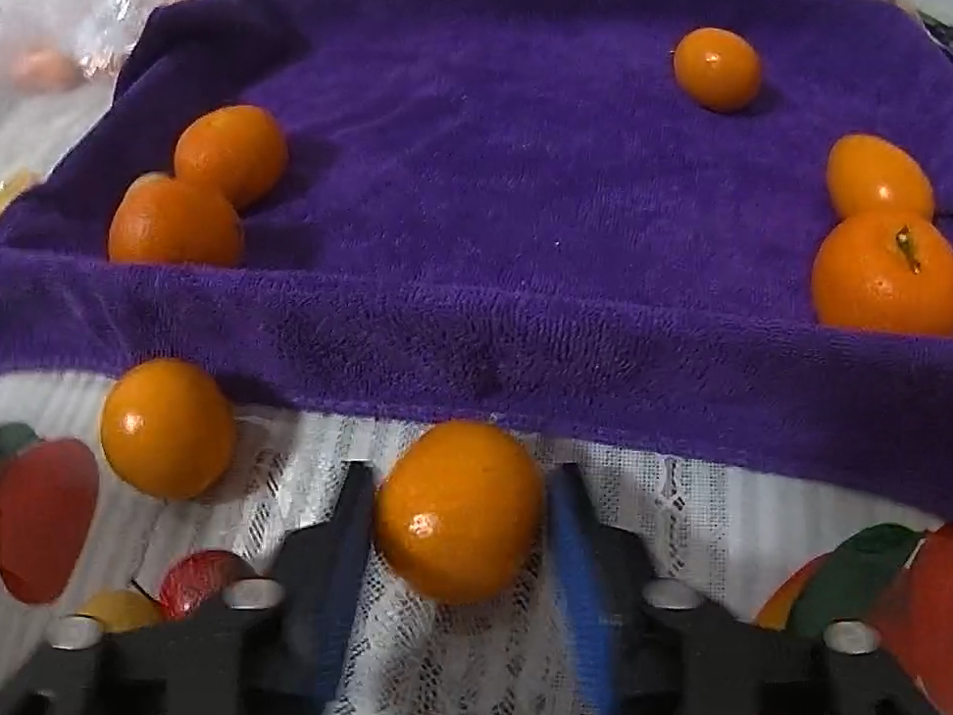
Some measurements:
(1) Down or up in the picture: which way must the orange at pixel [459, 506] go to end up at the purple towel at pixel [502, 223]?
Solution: Up
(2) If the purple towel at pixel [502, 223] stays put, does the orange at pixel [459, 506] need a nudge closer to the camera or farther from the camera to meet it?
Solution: Farther
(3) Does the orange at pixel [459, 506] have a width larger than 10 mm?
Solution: Yes
